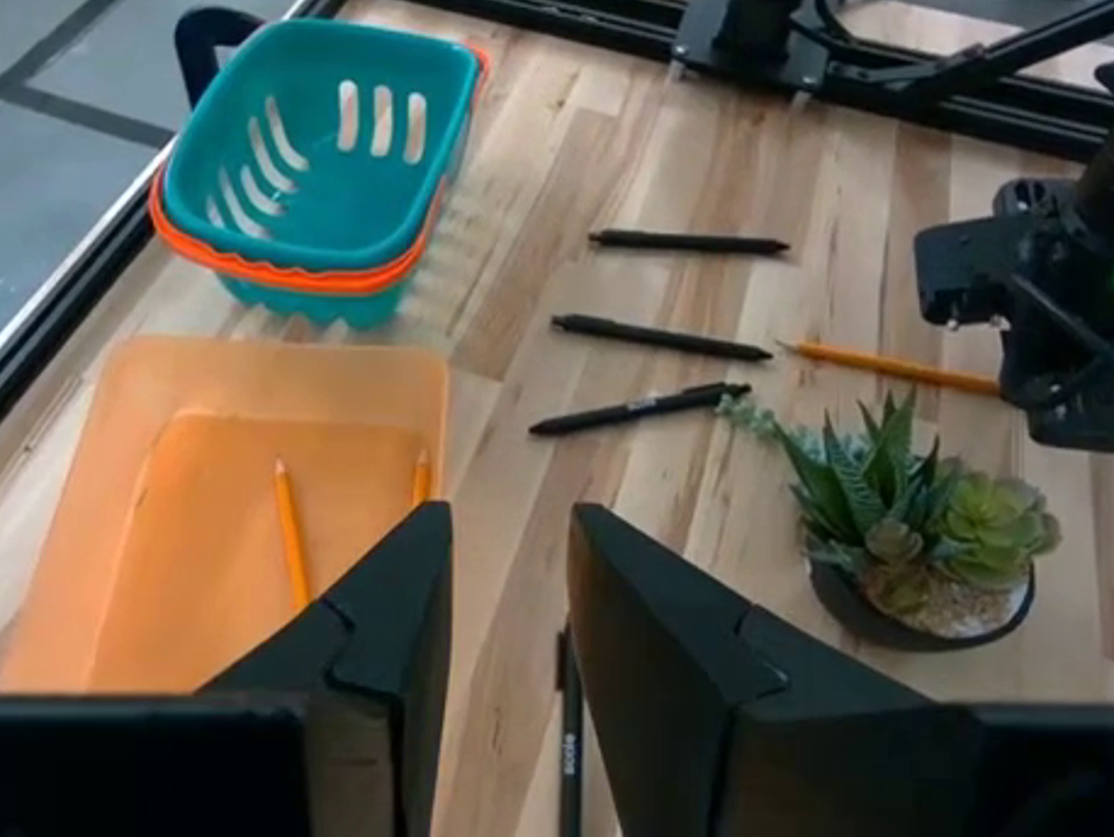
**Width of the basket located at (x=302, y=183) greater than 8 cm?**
Yep

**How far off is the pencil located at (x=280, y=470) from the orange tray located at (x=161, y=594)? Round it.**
9 cm

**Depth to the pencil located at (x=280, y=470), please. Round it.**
46 cm

